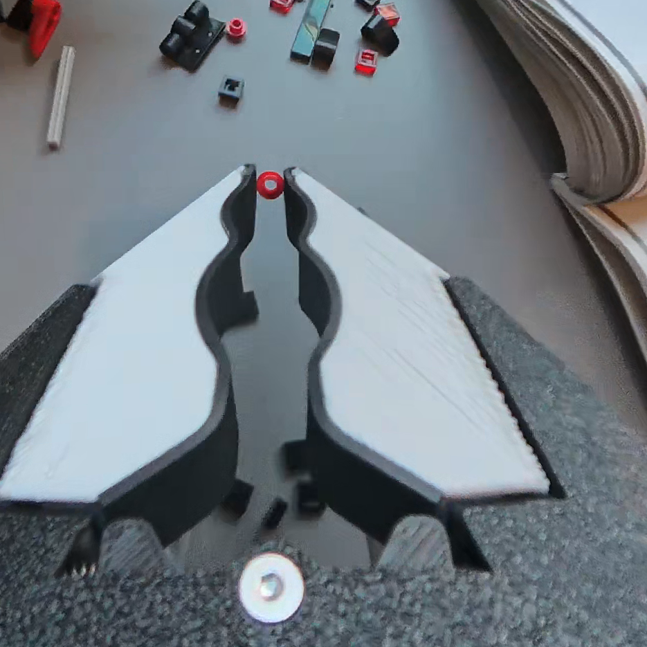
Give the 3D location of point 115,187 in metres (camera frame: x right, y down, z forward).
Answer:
(-0.071, -0.048, 0.178)

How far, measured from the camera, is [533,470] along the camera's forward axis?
0.239 feet

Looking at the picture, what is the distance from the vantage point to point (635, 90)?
15.9 centimetres

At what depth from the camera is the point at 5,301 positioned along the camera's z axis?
0.166m

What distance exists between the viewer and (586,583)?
0.209 feet

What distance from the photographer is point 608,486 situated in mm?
72

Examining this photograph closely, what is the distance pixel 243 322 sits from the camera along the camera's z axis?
7.04 inches

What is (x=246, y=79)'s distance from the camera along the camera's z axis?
193 mm

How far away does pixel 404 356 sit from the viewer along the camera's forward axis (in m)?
0.085

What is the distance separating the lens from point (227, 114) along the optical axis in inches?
7.47
